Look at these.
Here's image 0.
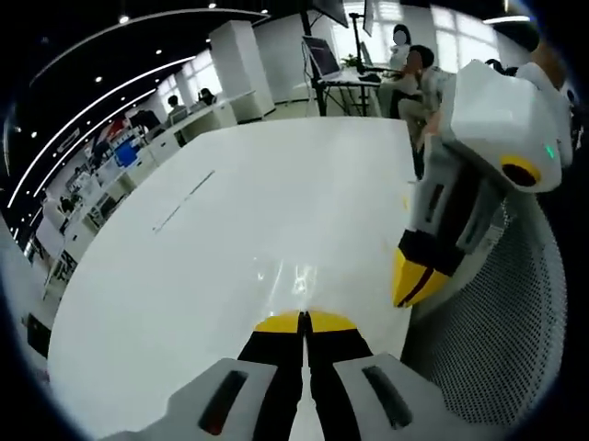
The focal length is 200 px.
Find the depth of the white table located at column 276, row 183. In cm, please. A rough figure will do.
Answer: That's 44 centimetres.
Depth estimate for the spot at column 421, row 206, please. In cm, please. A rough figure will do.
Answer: I'd say 11 centimetres.
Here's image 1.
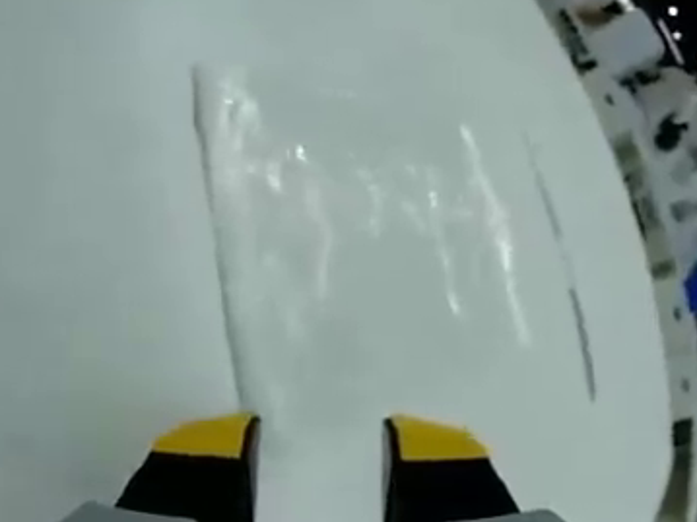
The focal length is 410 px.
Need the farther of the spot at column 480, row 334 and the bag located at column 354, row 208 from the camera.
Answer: The spot at column 480, row 334, I'd say.
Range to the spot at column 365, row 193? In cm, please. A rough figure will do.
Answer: Somewhere near 21 centimetres.
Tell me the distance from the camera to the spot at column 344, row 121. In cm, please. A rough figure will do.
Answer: The camera is 22 centimetres from the spot at column 344, row 121.
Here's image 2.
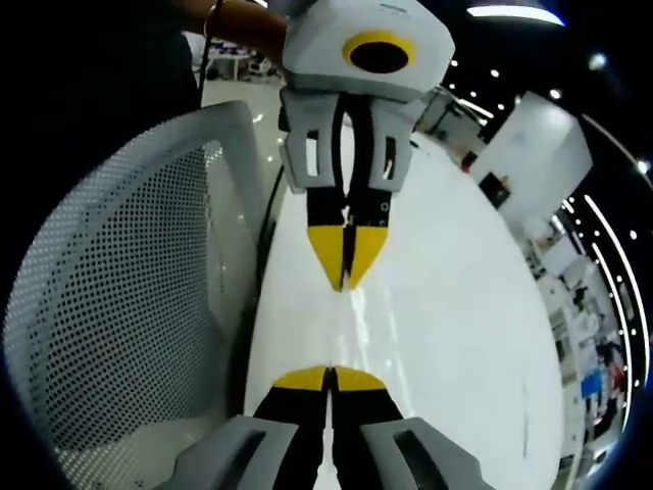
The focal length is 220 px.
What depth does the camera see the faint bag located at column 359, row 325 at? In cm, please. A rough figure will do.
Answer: Estimated at 24 centimetres.
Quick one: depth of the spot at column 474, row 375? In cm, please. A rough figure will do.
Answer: Around 26 centimetres.
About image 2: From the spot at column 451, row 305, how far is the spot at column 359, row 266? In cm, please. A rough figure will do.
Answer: About 28 centimetres, straight-line.
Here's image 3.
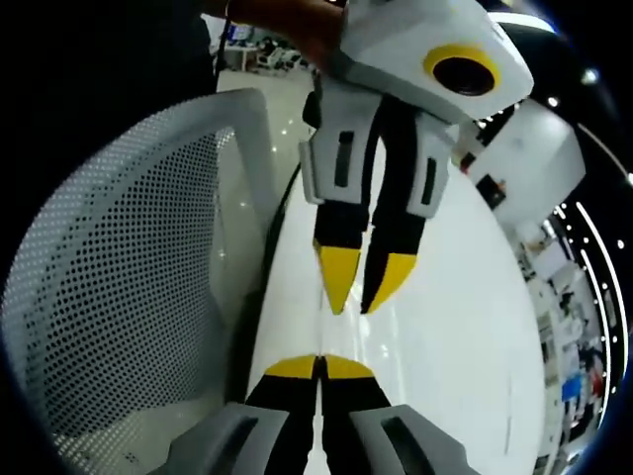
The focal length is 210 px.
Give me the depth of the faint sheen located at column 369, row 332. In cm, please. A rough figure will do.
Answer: It's about 23 centimetres away.
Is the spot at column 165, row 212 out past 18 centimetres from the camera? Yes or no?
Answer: No
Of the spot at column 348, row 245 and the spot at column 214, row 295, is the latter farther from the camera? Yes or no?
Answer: Yes
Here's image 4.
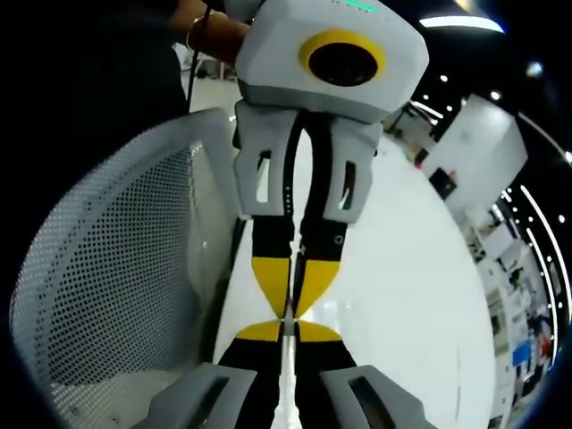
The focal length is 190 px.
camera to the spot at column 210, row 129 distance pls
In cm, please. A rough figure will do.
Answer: 20 centimetres, roughly.
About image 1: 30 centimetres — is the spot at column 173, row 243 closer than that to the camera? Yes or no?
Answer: Yes
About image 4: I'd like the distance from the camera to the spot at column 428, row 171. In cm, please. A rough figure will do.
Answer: It's about 222 centimetres away.
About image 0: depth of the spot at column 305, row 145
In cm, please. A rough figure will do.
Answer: Somewhere near 56 centimetres.
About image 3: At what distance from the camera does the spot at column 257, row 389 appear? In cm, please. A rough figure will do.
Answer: Close to 7 centimetres.
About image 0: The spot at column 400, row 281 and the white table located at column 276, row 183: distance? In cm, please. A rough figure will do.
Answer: That's roughly 37 centimetres.
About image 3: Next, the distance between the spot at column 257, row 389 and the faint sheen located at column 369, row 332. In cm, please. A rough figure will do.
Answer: Estimated: 19 centimetres.
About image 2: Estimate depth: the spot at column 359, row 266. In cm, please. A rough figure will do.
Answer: Looks like 14 centimetres.
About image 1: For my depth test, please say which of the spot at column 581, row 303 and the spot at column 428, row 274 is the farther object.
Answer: The more distant is the spot at column 581, row 303.
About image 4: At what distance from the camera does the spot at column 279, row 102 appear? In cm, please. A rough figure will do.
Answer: That's 8 centimetres.
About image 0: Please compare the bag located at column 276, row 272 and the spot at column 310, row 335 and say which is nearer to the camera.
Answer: The spot at column 310, row 335 is the nearer one.
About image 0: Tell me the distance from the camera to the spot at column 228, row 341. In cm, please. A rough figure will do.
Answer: Roughly 22 centimetres from the viewpoint.
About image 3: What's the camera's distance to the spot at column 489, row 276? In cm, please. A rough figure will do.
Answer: About 46 centimetres from the camera.
